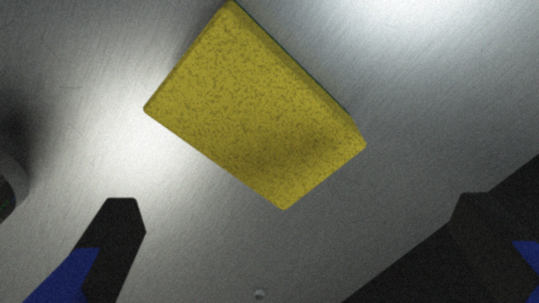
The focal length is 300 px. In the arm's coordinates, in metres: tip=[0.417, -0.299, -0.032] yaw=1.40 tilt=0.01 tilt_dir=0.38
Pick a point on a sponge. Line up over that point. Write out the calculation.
Sponge: pixel (254, 109)
Where the gripper would land: (285, 124)
Error right in the picture ≈ -0.016 m
Error up in the picture ≈ 0.008 m
Picture right, in the arm's axes = (cos(yaw), sin(yaw)) = (cos(1.40), sin(1.40)) = (0.170, 0.985)
Picture up, in the arm's axes = (-sin(yaw), cos(yaw)) = (-0.985, 0.170)
Move = error right * picture right + error up * picture up = -0.016 * (0.170, 0.985) + 0.008 * (-0.985, 0.170) = (-0.011, -0.014) m
Goal = tip + move = (0.417, -0.299) + (-0.011, -0.014) = (0.406, -0.313) m
Length of the move = sqrt((-0.011)^2 + (-0.014)^2) = 0.018 m
Lined up before moving (within 0.02 m)? 0.018 < 0.02, so yes
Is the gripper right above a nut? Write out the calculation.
Nut: pixel (258, 295)
Where the gripper would land: (285, 124)
Error right in the picture ≈ -0.020 m
Error up in the picture ≈ -0.201 m
Picture right, in the arm's axes = (cos(yaw), sin(yaw)) = (cos(1.40), sin(1.40)) = (0.170, 0.985)
Picture up, in the arm's axes = (-sin(yaw), cos(yaw)) = (-0.985, 0.170)
Move = error right * picture right + error up * picture up = -0.020 * (0.170, 0.985) + (-0.201) * (-0.985, 0.170) = (0.195, -0.054) m
Goal = tip + move = (0.417, -0.299) + (0.195, -0.054) = (0.612, -0.353) m
Length of the move = sqrt(0.195^2 + (-0.054)^2) = 0.202 m
Lined up (within 0.02 m)? 0.202 >= 0.02, so no
